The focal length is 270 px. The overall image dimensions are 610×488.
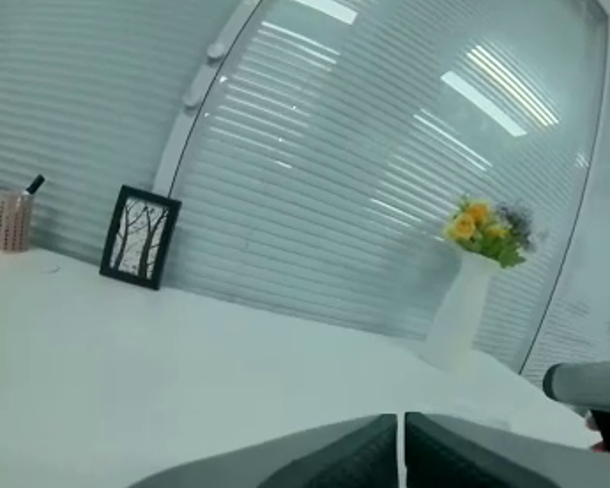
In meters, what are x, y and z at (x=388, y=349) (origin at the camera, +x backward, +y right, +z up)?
(-0.478, 0.155, -0.207)

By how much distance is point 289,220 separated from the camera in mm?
547

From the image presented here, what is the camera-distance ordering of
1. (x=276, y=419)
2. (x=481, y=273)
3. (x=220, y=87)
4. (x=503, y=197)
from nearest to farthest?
(x=276, y=419) → (x=481, y=273) → (x=220, y=87) → (x=503, y=197)

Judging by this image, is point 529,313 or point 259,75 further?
point 529,313

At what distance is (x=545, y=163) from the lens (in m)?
0.584

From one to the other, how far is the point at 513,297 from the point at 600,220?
59.4cm

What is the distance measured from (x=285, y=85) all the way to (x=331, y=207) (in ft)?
0.844

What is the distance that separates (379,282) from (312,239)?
175mm

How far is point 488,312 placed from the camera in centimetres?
60.6

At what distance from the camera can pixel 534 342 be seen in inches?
25.05

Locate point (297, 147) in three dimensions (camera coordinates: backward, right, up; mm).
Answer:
(-534, -19, 187)

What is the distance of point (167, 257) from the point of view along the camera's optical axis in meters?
0.488

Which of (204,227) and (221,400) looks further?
(204,227)

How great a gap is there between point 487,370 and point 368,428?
56.7 centimetres

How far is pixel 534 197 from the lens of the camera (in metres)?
0.591

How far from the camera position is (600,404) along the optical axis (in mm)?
68

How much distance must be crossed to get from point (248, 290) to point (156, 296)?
6.74 inches

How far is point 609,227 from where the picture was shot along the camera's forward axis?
64.8 centimetres

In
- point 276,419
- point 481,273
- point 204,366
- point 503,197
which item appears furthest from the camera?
point 503,197

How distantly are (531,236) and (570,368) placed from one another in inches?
17.37

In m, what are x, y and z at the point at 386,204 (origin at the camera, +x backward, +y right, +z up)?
(-0.561, 0.170, 0.090)

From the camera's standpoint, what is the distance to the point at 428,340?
46.3cm
